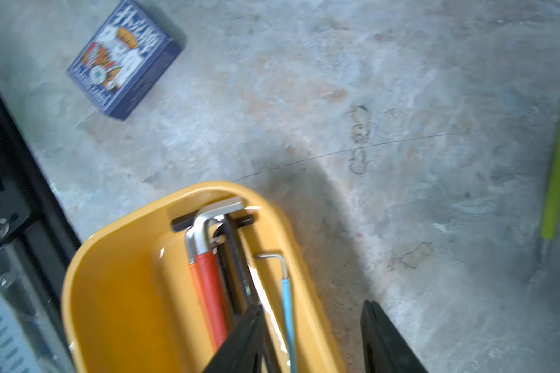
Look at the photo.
Relative to the end effector, the box at pixel <130, 51> falls on the left.
Ignoring sideways offset, the box at pixel <130, 51> is ahead of the fingertips along the tool axis by 0.167m.
In the wrist view, the vertical jog that puts the tool tip in line with the box at pixel <130, 51> is 0.092m up.
